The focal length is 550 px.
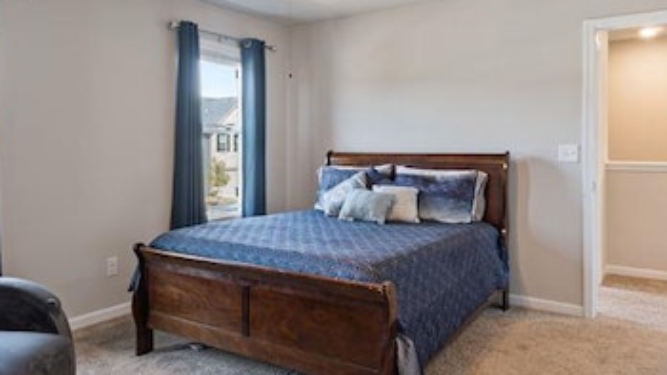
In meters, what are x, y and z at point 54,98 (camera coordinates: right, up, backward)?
(-1.78, 0.57, -3.34)

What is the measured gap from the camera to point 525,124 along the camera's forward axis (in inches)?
169

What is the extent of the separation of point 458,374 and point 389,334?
2.92 feet

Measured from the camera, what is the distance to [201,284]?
295cm

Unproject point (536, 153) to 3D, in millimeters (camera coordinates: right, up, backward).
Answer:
(1514, 272, -4264)

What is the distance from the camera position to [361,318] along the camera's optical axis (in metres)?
2.46

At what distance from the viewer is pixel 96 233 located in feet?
12.1

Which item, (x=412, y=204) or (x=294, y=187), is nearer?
(x=412, y=204)

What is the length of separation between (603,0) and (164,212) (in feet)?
11.7

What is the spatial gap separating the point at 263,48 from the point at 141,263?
2.46 m

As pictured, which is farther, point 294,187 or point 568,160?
point 294,187

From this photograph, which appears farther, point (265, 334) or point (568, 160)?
point (568, 160)

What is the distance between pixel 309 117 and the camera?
17.4ft

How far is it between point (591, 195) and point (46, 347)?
11.8ft

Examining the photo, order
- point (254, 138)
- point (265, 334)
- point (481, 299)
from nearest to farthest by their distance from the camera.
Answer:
point (265, 334), point (481, 299), point (254, 138)

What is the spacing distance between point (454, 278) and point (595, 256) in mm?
1512

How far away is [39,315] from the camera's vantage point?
2.36m

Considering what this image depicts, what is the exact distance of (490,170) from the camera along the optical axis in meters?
4.30

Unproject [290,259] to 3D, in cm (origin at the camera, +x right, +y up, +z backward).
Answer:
(-22, -35, -271)

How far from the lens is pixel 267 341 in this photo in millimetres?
2747

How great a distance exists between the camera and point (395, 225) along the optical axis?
3767 mm

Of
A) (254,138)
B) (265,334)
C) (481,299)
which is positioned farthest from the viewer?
(254,138)

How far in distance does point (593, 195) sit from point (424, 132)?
1348 millimetres
